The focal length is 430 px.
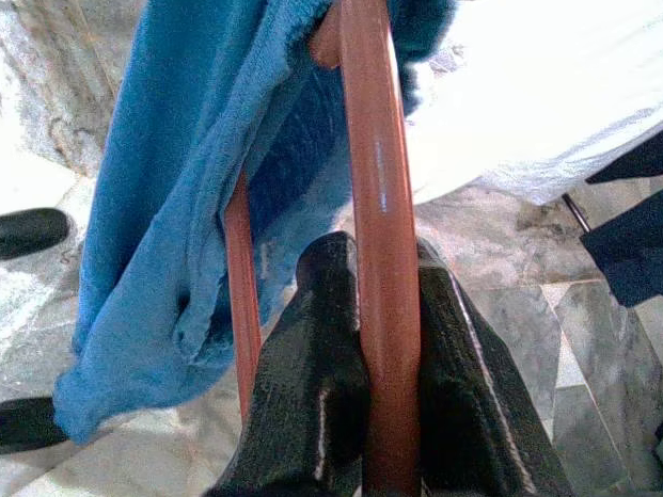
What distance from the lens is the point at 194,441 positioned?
2.235 feet

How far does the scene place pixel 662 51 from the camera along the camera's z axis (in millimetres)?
527

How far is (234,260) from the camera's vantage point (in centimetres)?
13.0

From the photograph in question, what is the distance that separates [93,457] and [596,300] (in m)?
1.10

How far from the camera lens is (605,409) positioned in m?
0.98

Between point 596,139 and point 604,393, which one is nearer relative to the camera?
point 596,139

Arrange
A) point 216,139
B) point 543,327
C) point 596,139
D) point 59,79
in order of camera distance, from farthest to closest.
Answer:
point 543,327 > point 59,79 > point 596,139 > point 216,139

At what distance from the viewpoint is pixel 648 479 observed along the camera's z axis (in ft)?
3.15

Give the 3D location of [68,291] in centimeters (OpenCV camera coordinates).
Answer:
(-40.0, 6.6, 65.7)

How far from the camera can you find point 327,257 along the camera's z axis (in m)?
0.08

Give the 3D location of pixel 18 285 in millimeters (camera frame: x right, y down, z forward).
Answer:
(-461, 54, 636)

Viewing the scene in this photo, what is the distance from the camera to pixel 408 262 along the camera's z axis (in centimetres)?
6.2

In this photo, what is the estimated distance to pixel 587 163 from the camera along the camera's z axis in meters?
0.57

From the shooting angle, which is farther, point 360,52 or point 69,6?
point 69,6

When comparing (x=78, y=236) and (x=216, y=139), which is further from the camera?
(x=78, y=236)

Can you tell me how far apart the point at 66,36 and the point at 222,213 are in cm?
85.8

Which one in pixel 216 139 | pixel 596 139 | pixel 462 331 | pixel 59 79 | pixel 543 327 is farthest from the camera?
pixel 543 327

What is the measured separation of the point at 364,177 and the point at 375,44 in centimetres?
2.2

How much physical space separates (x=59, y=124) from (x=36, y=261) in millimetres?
240

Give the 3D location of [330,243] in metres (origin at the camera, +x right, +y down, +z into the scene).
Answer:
(0.000, -0.001, 0.090)

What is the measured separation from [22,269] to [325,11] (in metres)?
0.73

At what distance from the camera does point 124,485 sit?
0.63m

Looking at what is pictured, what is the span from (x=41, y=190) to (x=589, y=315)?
117.3 cm
